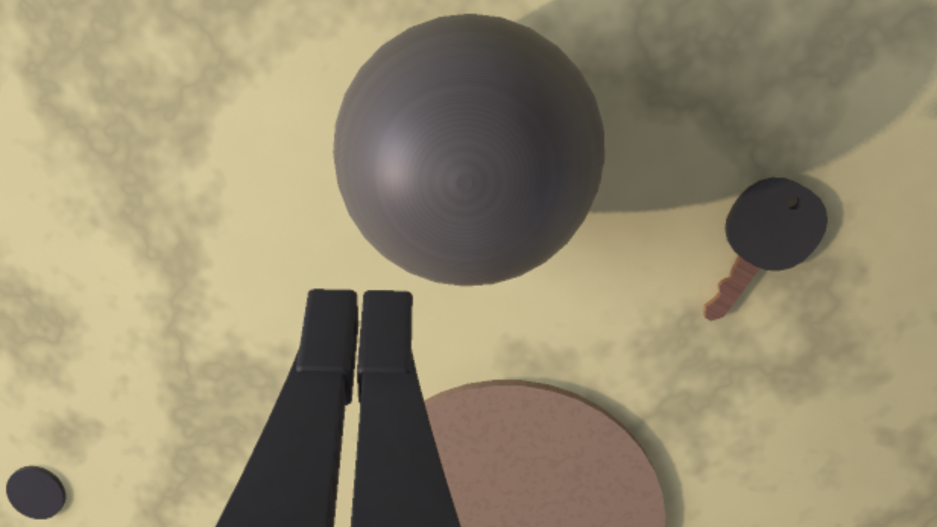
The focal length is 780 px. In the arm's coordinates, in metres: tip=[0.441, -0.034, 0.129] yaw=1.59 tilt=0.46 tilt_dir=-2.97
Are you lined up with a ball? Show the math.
Ball: at (468, 149)
Going straight down, the gripper lands at: (384, 249)
Offset right in the image ≈ 0.020 m
Offset up in the image ≈ 0.028 m
Image right, in the arm's axes = (cos(yaw), sin(yaw)) = (cos(1.59), sin(1.59)) = (-0.019, 1.000)
Image up, in the arm's axes = (-sin(yaw), cos(yaw)) = (-1.000, -0.019)
Move = offset right × image right + offset up × image up = 0.020 × (-0.019, 1.000) + 0.028 × (-1.000, -0.019) = (-0.028, 0.019) m
New position = tip + move = (0.441, -0.034) + (-0.028, 0.019) = (0.413, -0.015) m
Length of the move = √((-0.028)² + 0.019²) = 0.034 m
Lined up (within 0.02 m)? 0.034 ≥ 0.02, so no
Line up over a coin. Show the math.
Coin: at (35, 492)
Going straight down, the gripper lands at: (384, 249)
Offset right in the image ≈ -0.127 m
Offset up in the image ≈ -0.113 m
Image right, in the arm's axes = (cos(yaw), sin(yaw)) = (cos(1.59), sin(1.59)) = (-0.019, 1.000)
Image up, in the arm's axes = (-sin(yaw), cos(yaw)) = (-1.000, -0.019)
Move = offset right × image right + offset up × image up = -0.127 × (-0.019, 1.000) + (-0.113) × (-1.000, -0.019) = (0.115, -0.125) m
New position = tip + move = (0.441, -0.034) + (0.115, -0.125) = (0.556, -0.159) m
Length of the move = √(0.115² + (-0.125)²) = 0.170 m
Lined up before moving (within 0.02 m)? 0.170 ≥ 0.02, so no
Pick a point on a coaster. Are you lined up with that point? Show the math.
Coaster: at (547, 488)
Going straight down, the gripper lands at: (384, 249)
Offset right in the image ≈ 0.049 m
Offset up in the image ≈ -0.096 m
Image right, in the arm's axes = (cos(yaw), sin(yaw)) = (cos(1.59), sin(1.59)) = (-0.019, 1.000)
Image up, in the arm's axes = (-sin(yaw), cos(yaw)) = (-1.000, -0.019)
Move = offset right × image right + offset up × image up = 0.049 × (-0.019, 1.000) + (-0.096) × (-1.000, -0.019) = (0.095, 0.051) m
New position = tip + move = (0.441, -0.034) + (0.095, 0.051) = (0.536, 0.017) m
Length of the move = √(0.095² + 0.051²) = 0.108 m
Lined up (within 0.02 m)? 0.108 ≥ 0.02, so no
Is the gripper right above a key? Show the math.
Key: at (767, 236)
Going straight down, the gripper lands at: (384, 249)
Offset right in the image ≈ 0.106 m
Offset up in the image ≈ -0.007 m
Image right, in the arm's axes = (cos(yaw), sin(yaw)) = (cos(1.59), sin(1.59)) = (-0.019, 1.000)
Image up, in the arm's axes = (-sin(yaw), cos(yaw)) = (-1.000, -0.019)
Move = offset right × image right + offset up × image up = 0.106 × (-0.019, 1.000) + (-0.007) × (-1.000, -0.019) = (0.005, 0.106) m
New position = tip + move = (0.441, -0.034) + (0.005, 0.106) = (0.446, 0.072) m
Length of the move = √(0.005² + 0.106²) = 0.106 m
Lined up (within 0.02 m)? 0.106 ≥ 0.02, so no
